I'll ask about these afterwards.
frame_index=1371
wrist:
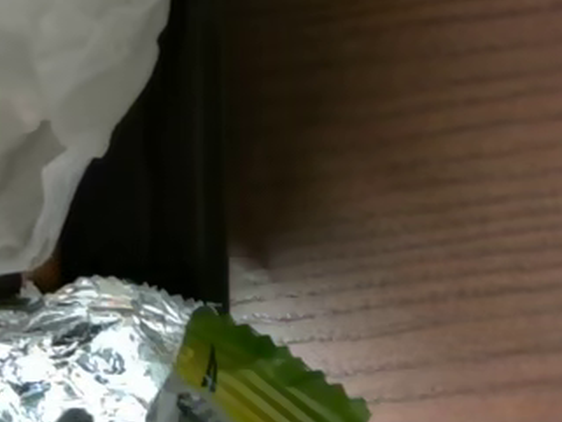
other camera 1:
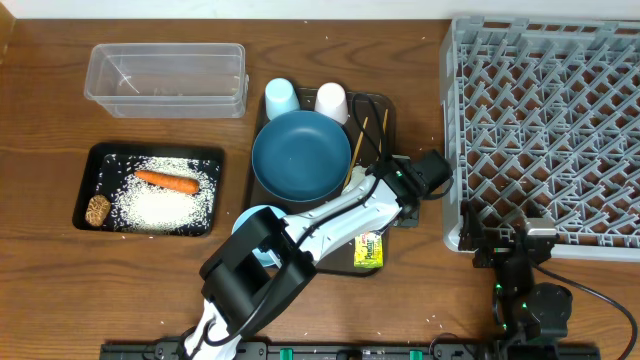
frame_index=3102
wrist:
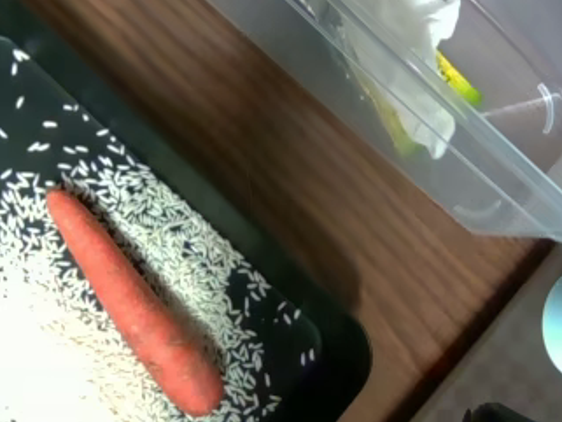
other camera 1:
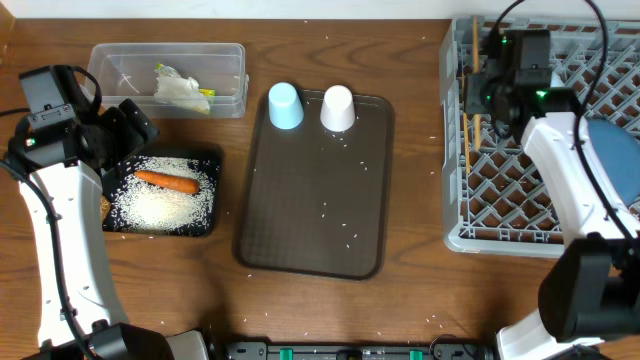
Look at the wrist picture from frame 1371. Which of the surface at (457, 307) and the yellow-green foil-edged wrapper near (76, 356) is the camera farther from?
The surface at (457, 307).
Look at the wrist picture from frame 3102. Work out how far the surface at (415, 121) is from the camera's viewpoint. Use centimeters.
About 28.3 cm.
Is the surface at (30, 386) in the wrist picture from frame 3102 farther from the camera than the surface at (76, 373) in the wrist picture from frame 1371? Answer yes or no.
Yes.
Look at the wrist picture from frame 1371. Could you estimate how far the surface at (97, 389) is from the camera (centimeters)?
About 10.5 cm.
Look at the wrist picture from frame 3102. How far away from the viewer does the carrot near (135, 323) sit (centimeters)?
About 26.8 cm.
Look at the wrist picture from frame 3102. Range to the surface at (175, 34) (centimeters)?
About 31.1 cm.
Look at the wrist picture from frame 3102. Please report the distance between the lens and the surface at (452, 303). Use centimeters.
About 36.1 cm.
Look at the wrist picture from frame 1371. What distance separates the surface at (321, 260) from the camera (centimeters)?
About 12.4 cm.
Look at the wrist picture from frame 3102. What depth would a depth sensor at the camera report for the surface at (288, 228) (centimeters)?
About 32.7 cm.
